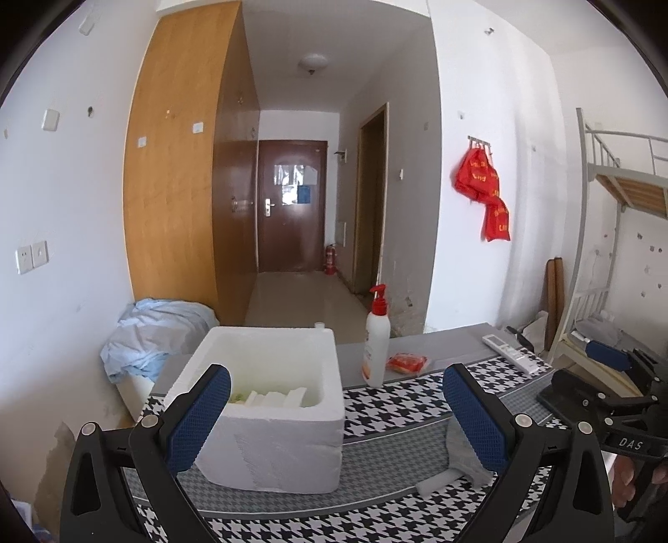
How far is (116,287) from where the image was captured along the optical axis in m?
1.034

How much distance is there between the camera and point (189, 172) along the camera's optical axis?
1100 millimetres

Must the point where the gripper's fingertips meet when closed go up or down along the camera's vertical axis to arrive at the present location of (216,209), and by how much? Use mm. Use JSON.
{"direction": "up", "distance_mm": 497}

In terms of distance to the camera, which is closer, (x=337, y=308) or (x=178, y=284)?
(x=178, y=284)

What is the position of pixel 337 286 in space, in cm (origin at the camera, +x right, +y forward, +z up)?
(1.6, 341.3, 5.9)

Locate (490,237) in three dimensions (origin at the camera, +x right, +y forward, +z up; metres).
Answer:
(1.000, 1.422, 0.347)

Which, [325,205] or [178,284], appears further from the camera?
[325,205]

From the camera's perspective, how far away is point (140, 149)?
0.961 m

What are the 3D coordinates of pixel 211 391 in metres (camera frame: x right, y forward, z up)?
(-0.047, 0.084, -0.038)

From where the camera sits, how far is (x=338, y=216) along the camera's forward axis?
3.663 metres

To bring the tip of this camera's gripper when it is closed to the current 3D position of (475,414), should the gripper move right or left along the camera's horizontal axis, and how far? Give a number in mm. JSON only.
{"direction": "right", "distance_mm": 49}

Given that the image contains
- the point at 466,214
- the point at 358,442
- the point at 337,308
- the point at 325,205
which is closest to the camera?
the point at 358,442

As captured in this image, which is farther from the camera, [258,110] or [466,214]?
[258,110]

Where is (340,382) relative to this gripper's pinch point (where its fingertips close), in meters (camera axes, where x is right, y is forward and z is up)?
(0.004, 0.122, -0.060)

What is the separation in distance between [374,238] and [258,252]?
183.0 cm

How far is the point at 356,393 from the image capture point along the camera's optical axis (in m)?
0.457

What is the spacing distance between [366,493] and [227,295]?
159.2 cm

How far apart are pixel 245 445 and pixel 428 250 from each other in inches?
60.33

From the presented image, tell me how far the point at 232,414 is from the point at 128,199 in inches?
59.66

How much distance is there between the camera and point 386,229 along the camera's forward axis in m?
2.120

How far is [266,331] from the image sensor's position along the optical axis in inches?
13.91

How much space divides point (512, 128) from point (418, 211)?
40.97 inches

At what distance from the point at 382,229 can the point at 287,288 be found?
1.563m

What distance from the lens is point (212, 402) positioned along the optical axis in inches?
3.31

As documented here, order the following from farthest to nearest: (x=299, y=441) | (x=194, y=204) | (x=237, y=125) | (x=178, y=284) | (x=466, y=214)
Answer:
1. (x=237, y=125)
2. (x=466, y=214)
3. (x=178, y=284)
4. (x=194, y=204)
5. (x=299, y=441)

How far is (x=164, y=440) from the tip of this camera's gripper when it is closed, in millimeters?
92

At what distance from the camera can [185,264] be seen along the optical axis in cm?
126.0
